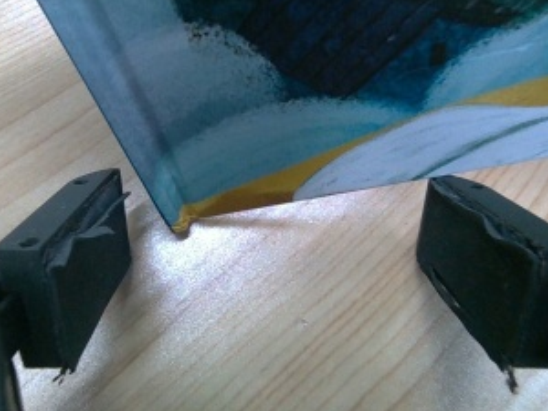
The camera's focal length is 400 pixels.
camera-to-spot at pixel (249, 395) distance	9.1 cm.
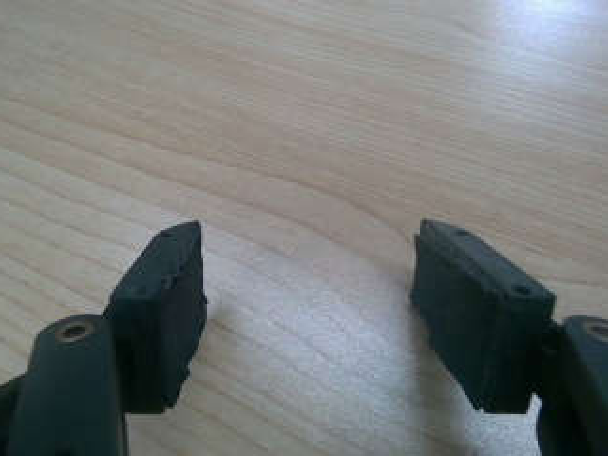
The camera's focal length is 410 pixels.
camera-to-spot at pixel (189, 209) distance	12.9 cm.
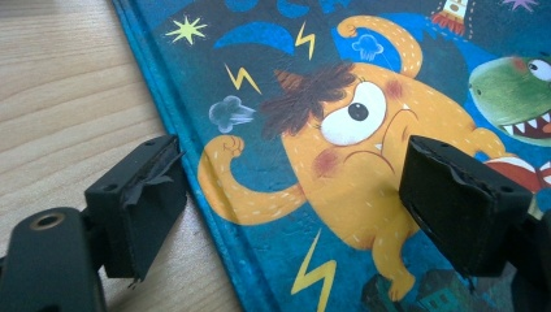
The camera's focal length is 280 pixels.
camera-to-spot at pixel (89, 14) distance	12.9 cm.
